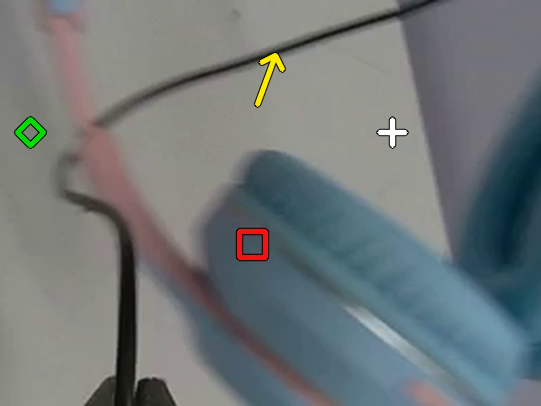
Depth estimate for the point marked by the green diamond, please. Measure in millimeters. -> About 423 mm
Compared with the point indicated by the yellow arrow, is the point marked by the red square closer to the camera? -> Yes
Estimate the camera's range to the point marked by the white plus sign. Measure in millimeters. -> About 623 mm
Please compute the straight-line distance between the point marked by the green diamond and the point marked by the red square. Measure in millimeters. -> About 262 mm
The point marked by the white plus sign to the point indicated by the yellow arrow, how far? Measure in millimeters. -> About 120 mm
